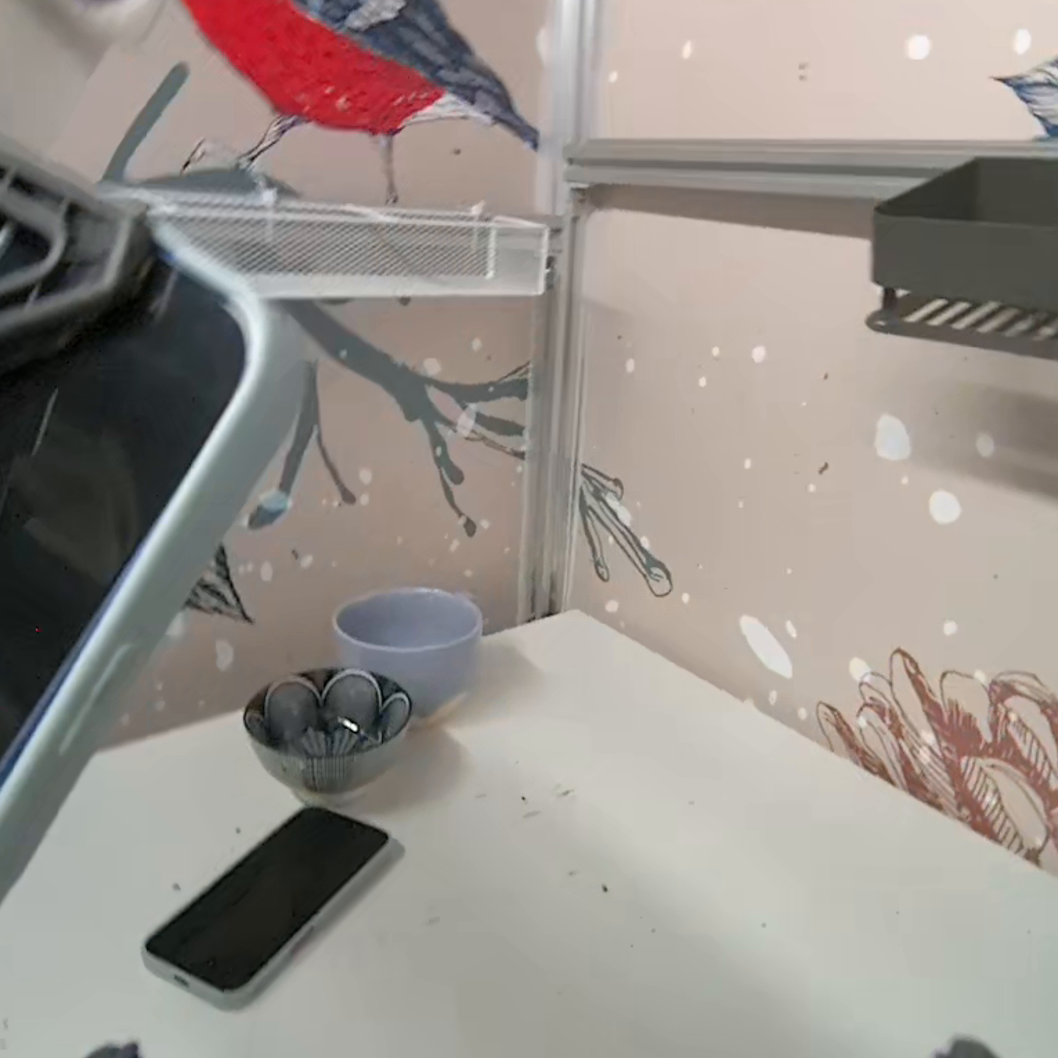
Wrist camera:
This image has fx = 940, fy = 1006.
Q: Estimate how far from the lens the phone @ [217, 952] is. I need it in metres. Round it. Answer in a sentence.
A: Seen from the camera, the phone @ [217, 952] lies at a depth of 0.51 metres.
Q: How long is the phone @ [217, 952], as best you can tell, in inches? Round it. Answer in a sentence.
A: Judging from the image, the phone @ [217, 952] is about 6 inches long.
